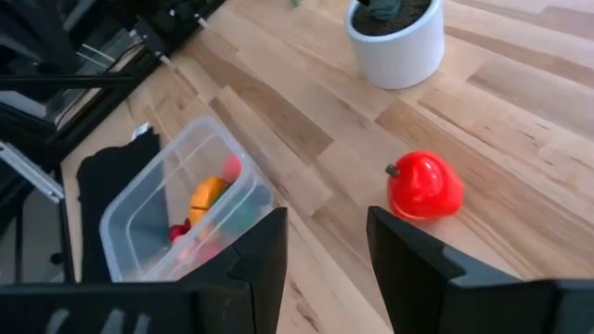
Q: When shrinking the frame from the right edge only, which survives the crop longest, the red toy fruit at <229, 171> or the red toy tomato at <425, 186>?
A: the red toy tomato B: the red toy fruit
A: B
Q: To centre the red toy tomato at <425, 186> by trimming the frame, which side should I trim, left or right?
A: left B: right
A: A
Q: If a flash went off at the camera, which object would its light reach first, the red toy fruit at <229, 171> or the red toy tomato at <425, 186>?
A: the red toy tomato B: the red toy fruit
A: A
